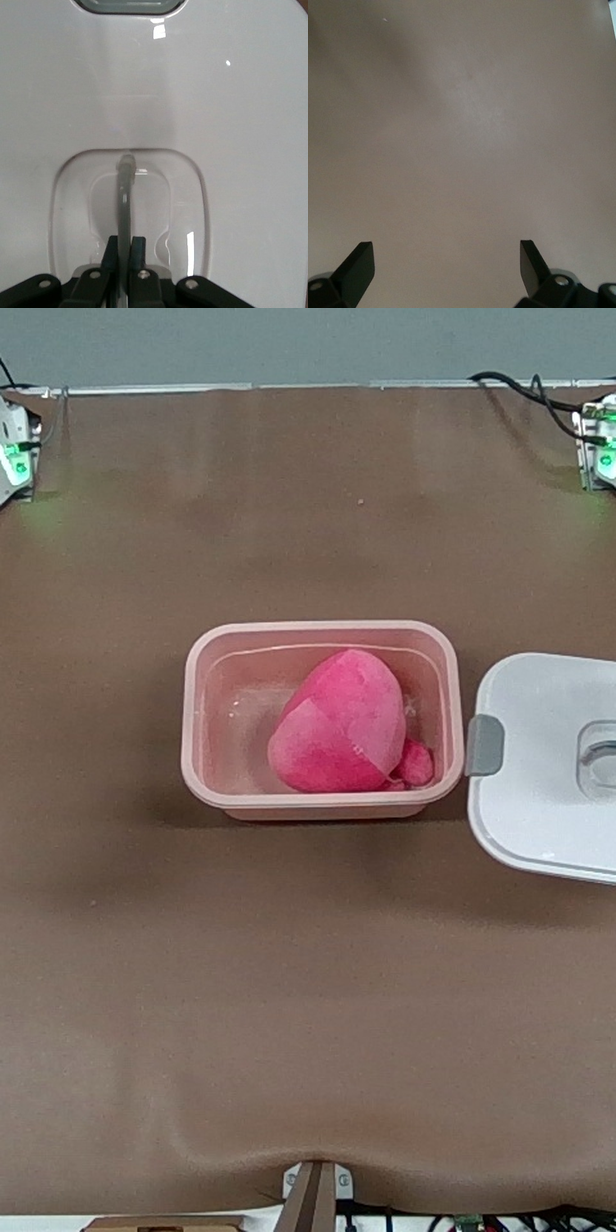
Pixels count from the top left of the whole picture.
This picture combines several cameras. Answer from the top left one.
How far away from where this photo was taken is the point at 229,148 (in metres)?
0.169

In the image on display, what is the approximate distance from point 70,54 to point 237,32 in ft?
0.308

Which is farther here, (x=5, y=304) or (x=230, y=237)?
(x=230, y=237)

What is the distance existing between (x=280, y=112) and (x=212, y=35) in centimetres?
5.9

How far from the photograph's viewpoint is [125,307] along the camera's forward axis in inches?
5.56

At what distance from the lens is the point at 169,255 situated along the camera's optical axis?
17.2cm

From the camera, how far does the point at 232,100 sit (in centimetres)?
16.5

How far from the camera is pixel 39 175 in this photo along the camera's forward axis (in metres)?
0.165

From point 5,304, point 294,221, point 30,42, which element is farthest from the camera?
point 294,221

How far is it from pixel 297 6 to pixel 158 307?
17.0 cm

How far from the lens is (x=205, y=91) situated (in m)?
0.163

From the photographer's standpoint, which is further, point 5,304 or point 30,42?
point 30,42

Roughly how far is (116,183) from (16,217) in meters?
0.063

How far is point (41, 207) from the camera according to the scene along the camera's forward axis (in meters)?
0.167

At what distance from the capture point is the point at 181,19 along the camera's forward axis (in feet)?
0.515

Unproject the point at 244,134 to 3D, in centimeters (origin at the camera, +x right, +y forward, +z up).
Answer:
(5.2, 16.8, 1.1)

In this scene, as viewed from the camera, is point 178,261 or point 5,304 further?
point 178,261

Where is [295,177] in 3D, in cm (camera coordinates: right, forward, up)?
(8.5, 17.3, -1.4)

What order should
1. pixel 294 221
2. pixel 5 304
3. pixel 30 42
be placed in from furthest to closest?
pixel 294 221 > pixel 30 42 > pixel 5 304

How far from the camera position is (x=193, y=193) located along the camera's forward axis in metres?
0.171

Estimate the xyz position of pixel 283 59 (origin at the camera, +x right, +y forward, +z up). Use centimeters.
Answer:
(7.3, 16.5, 5.4)

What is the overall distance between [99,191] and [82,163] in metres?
0.018

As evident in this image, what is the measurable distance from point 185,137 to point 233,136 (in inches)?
1.11
